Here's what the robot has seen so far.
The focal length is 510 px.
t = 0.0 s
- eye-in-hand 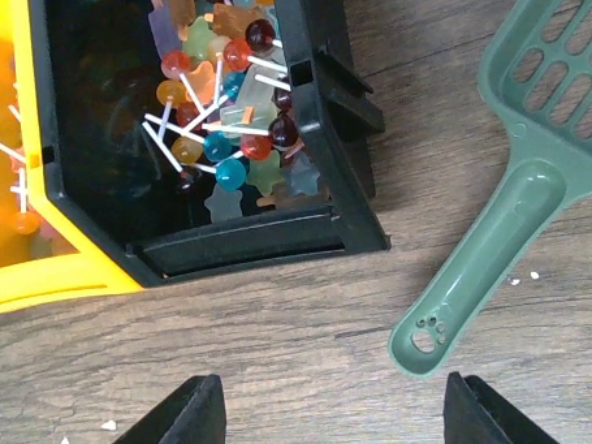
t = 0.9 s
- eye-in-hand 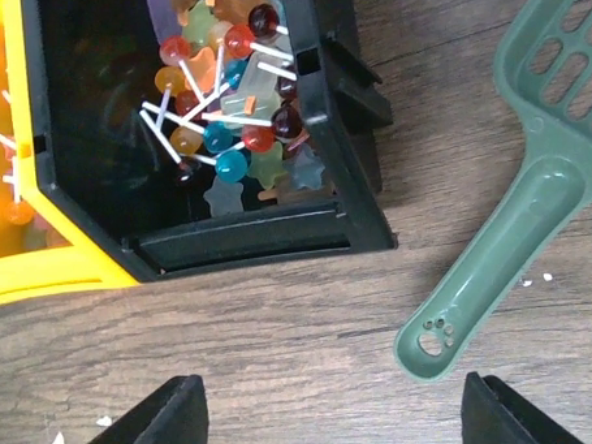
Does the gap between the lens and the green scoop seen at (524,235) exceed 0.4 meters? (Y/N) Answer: N
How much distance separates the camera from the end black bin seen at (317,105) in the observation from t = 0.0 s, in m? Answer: 0.154 meters
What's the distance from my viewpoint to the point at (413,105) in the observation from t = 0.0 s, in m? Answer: 0.219 meters
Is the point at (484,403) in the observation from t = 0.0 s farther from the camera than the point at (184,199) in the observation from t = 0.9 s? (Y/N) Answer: N
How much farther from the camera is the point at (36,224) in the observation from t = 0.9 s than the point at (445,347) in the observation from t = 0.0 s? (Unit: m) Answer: 0.108 meters
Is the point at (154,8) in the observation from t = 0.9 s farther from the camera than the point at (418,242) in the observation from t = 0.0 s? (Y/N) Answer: Y
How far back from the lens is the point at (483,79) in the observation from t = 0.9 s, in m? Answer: 0.198 meters
